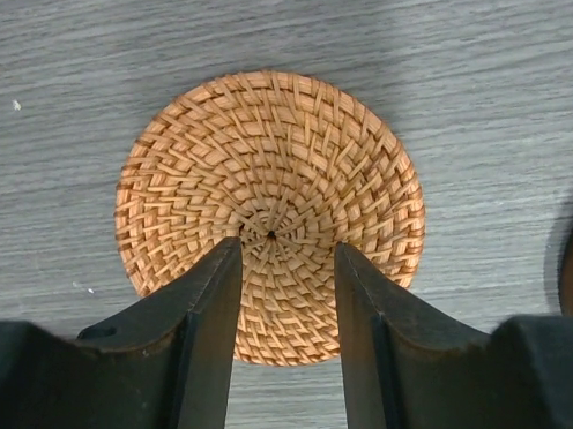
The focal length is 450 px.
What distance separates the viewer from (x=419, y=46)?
0.451 ft

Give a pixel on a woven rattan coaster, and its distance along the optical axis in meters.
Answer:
(270,178), 0.148 meters

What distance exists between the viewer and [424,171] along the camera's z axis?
14.9 cm

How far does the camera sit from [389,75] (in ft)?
0.46

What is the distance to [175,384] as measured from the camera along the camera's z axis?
0.224ft

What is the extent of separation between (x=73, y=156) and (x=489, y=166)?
0.467ft

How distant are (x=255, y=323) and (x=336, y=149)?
6.9 centimetres

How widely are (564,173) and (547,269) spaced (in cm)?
3.4

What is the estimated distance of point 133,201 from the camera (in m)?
0.15

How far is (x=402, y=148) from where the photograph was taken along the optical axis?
141mm

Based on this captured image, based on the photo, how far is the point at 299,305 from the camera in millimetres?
160

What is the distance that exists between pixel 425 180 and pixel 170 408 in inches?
4.41

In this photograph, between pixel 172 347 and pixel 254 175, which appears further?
pixel 254 175

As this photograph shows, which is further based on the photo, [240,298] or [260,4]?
[240,298]

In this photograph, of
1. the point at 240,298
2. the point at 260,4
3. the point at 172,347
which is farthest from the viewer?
the point at 240,298

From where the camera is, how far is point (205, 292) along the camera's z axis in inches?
3.84

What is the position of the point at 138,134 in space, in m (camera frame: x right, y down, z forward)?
(-0.051, -0.028, 0.155)

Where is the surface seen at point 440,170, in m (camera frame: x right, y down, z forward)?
(0.051, -0.015, 0.148)
